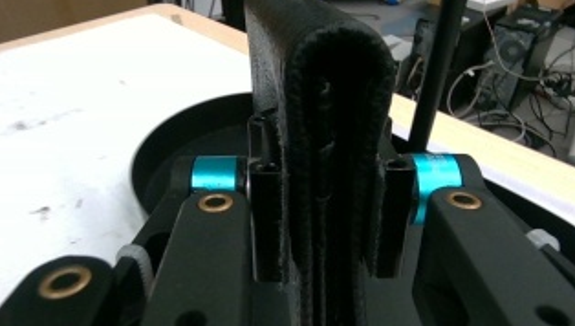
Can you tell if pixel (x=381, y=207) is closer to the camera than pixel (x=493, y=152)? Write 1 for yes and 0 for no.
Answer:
1
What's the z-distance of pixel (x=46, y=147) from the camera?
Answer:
30.8 cm.
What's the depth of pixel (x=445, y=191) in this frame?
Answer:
7.9 cm.
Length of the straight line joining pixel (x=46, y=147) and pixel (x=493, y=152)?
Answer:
35.8 cm.
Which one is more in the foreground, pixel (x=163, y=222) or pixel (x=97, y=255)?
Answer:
Pixel (x=163, y=222).
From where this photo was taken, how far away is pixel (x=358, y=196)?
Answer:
8.5 cm.
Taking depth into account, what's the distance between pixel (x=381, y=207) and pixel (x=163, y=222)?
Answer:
4.5 cm.
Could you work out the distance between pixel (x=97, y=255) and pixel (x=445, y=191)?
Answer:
20.8 cm.
